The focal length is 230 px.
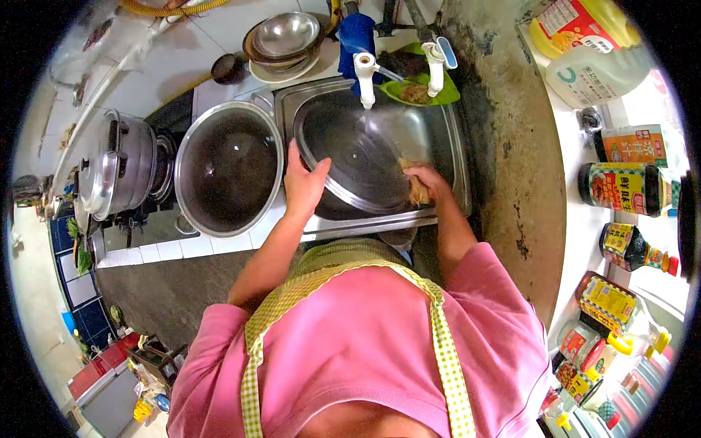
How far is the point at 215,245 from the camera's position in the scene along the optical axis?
603 mm

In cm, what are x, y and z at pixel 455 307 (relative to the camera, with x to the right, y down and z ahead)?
(10.2, 7.9, 19.6)

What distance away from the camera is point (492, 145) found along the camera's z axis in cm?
39.9

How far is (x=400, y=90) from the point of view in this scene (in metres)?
0.501

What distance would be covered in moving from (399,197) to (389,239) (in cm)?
55.9

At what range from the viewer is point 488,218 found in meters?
0.483

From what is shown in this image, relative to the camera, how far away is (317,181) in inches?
13.59

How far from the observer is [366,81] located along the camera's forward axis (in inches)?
12.02

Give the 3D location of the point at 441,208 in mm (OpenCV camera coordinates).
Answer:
(193, -42, 463)

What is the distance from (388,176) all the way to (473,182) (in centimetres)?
23.5

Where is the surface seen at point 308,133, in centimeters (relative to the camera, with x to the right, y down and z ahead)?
(-9.8, -21.1, 46.5)

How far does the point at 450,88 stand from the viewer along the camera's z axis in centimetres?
47.7

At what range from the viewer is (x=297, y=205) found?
34.0 cm

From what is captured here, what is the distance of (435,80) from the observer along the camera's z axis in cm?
27.4

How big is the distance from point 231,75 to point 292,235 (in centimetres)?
52.5

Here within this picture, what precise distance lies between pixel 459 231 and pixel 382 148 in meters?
0.275
